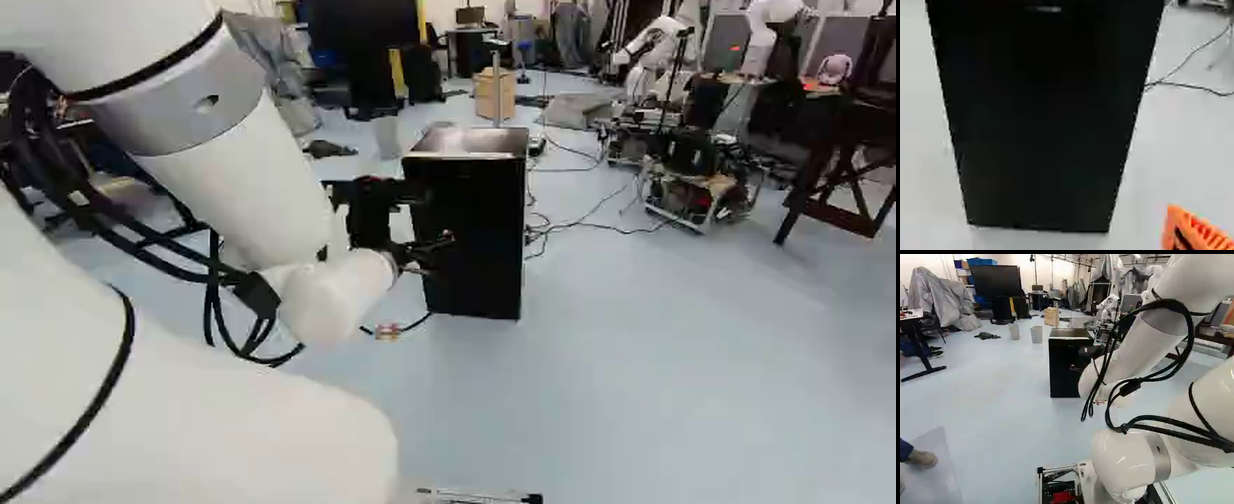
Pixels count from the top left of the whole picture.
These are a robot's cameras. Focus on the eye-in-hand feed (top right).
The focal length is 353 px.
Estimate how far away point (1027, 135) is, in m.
0.88
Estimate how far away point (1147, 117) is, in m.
1.58
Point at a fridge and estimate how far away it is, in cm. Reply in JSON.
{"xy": [1051, 134], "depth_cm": 86.7}
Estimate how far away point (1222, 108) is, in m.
1.64
